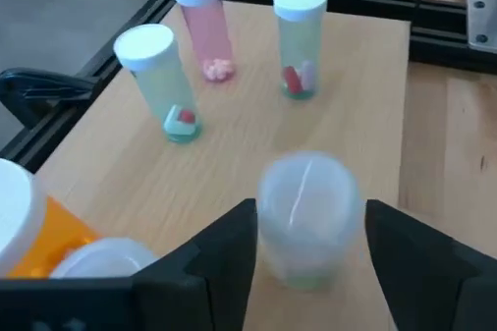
<question>Looking from the camera, should the label 'the pink bottle at (204, 22) is on the right of the white cap at (11, 224)' be rejected?</question>
<answer>No</answer>
<question>Stretching a string straight from the camera to each, which of the white cap at (11, 224) or the pink bottle at (204, 22) needs less string?</question>
<answer>The white cap</answer>
<question>If you scatter-plot the objects' pixel coordinates on matplotlib's default y-up axes without inverting them, which of the pink bottle at (204, 22) or the white cap at (11, 224) is plotted lower?</question>
<answer>The pink bottle</answer>
<question>In 'the white cap at (11, 224) is ___ the camera than the pink bottle at (204, 22)', which phrase, farther from or closer to, would make the sentence right?</question>
<answer>Closer to</answer>
<question>If y coordinates were measured upward from the bottom edge of the photo, which of the pink bottle at (204, 22) or the white cap at (11, 224) would have the larger y?</question>
<answer>The pink bottle</answer>
<question>Stitching this image onto the left end of a panorama, would the white cap at (11, 224) sit nearer the stitch line than the far edge?</question>
<answer>No</answer>
